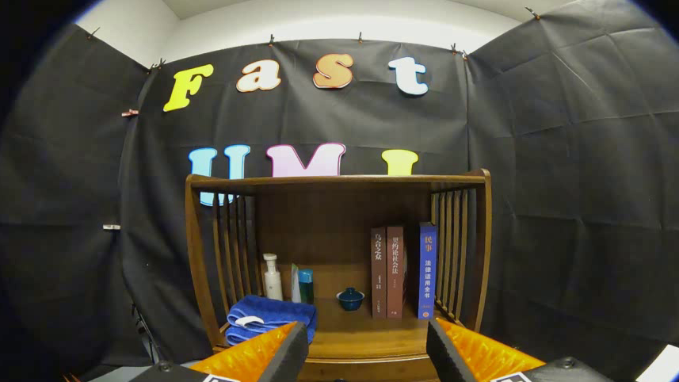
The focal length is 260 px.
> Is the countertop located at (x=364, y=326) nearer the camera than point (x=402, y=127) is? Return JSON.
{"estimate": true}
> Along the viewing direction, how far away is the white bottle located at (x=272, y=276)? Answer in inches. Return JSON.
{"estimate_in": 24.8}
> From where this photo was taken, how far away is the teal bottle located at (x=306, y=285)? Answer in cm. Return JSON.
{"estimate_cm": 61.9}
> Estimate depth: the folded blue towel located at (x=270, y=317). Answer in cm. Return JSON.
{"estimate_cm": 47.7}
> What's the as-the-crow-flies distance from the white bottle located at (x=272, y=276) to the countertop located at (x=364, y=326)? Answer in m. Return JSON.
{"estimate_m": 0.276}
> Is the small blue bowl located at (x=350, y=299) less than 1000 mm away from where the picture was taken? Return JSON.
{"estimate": true}
